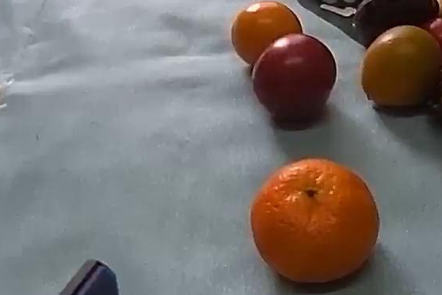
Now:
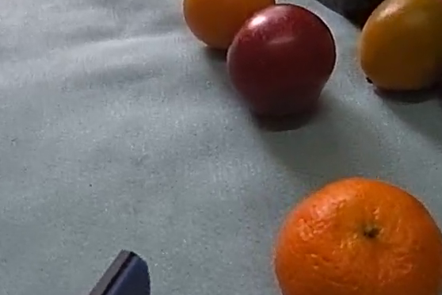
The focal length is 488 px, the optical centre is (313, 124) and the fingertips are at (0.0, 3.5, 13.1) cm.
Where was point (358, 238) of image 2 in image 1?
[301, 195]
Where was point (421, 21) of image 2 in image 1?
[409, 50]
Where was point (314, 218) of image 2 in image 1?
[277, 180]
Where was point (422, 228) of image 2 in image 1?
[352, 195]
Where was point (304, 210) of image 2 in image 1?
[274, 176]
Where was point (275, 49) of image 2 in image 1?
[287, 67]
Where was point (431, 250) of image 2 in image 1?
[357, 212]
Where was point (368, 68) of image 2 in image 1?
[366, 87]
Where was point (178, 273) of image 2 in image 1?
[191, 221]
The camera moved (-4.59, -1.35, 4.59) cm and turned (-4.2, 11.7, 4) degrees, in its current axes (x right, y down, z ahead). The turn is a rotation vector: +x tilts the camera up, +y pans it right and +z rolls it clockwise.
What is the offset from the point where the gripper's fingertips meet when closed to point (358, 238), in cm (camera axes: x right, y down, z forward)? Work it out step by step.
In image 1: (301, 195)
Lens distortion: small
Corrected for the turn = (301, 195) rotated by (4.2, -11.7, -4) degrees = (204, 164)
Disparity in x = 204 - 358 = -154 px
Pixels from centre = 204 - 313 = -109 px
Depth = (focal length * move right - pixels from centre * move ahead) / disparity = (488 * (-4.59) - (-109) * 4.59) / (-154) = (-2239.92 - (-500.31)) / (-154) = -1739.61 / (-154) = 11.3 cm
Right of the camera = (x - centre x) * depth / focal length = (358 - 313) * 11.3 / 488 = 1.0 cm
Down from the camera = (y - centre y) * depth / focal length = (238 - 124) * 11.3 / 488 = 2.6 cm
From the fingertips = (right, down, depth) - fingertips = (1.0, 2.6, 11.3) - (0.0, 3.5, 13.1) = (1.0, -0.9, -1.8) cm
Would closing now pinch that exact spot? maybe
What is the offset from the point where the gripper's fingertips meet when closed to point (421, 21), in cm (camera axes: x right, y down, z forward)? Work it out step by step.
In image 1: (409, 50)
Lens distortion: small
Corrected for the turn = (409, 50) rotated by (4.2, -11.7, -4) degrees = (302, 11)
Disparity in x = 302 - 421 = -119 px
Pixels from centre = 302 - 313 = -11 px
Depth = (focal length * move right - pixels from centre * move ahead) / disparity = (488 * (-4.59) - (-11) * 4.59) / (-119) = (-2239.92 - (-50.49)) / (-119) = -2189.43 / (-119) = 18.4 cm
Right of the camera ~ 4.2 cm
Down from the camera ~ -4.0 cm
From the fingertips = (right, down, depth) - fingertips = (4.2, -4.0, 18.4) - (0.0, 3.5, 13.1) = (4.2, -7.5, 5.3) cm
Would closing now pinch that exact spot? no
